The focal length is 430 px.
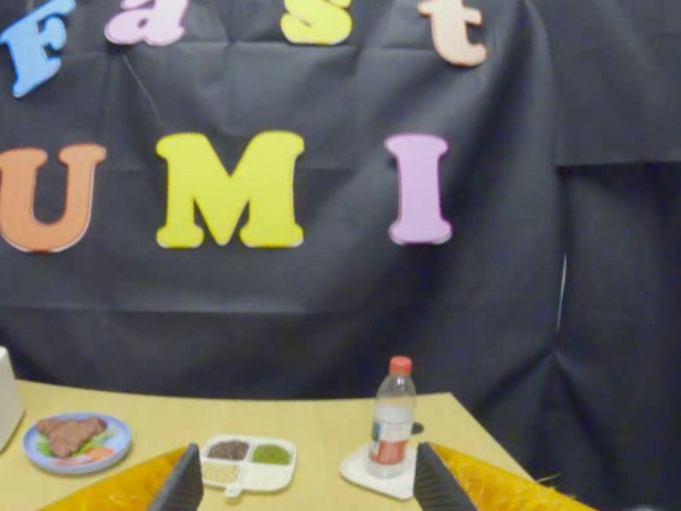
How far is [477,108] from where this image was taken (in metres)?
1.019

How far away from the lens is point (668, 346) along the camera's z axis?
68.5 centimetres

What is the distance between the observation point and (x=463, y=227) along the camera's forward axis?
1.054 metres

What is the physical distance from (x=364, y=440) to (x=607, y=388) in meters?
0.618

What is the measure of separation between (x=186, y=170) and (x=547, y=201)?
918mm

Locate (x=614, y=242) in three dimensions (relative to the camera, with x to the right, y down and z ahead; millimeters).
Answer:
(661, -43, 870)

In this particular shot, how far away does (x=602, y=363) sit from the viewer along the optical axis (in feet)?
2.810

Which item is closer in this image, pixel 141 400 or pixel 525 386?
pixel 141 400

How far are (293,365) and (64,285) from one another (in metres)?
0.609

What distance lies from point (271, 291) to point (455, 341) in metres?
0.495

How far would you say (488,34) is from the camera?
104.4 cm

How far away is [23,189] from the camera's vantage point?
84.0 cm

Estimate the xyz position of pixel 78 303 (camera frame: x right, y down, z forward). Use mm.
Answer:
(-629, 127, 880)

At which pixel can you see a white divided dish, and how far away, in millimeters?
(246,464), 572 millimeters

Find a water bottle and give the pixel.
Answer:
[392,419]

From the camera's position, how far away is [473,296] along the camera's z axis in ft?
3.461

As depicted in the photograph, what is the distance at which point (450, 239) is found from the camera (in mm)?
1049

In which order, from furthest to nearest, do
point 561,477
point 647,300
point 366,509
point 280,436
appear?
point 561,477
point 647,300
point 280,436
point 366,509

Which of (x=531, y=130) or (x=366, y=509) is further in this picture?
(x=531, y=130)
